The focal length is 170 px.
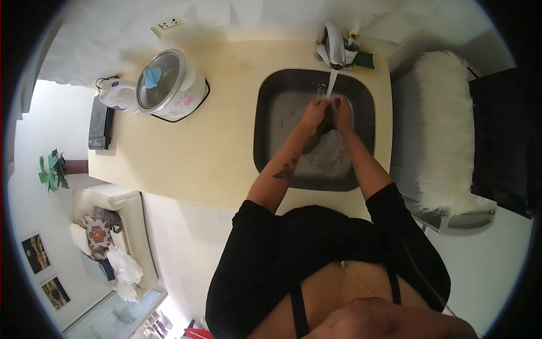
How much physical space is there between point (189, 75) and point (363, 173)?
50.2cm

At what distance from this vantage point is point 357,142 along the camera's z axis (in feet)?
1.293

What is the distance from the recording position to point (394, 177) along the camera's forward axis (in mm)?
453

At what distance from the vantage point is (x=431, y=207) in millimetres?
286

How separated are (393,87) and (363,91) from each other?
0.148 meters

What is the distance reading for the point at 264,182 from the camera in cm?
35.8

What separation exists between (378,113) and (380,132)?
60 mm

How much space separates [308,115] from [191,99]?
0.336 meters

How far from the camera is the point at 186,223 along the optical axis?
145.2cm

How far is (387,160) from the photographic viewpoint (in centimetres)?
46.4

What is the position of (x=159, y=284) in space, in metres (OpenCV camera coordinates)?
(-1.519, 1.479, 1.601)

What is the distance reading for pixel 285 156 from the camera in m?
0.369

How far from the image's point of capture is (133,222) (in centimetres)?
130.0

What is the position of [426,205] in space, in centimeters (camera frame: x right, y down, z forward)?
(38.4, 7.8, 30.0)

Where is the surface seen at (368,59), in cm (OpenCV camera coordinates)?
(30.9, -36.7, 40.4)

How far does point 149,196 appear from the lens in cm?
146.7
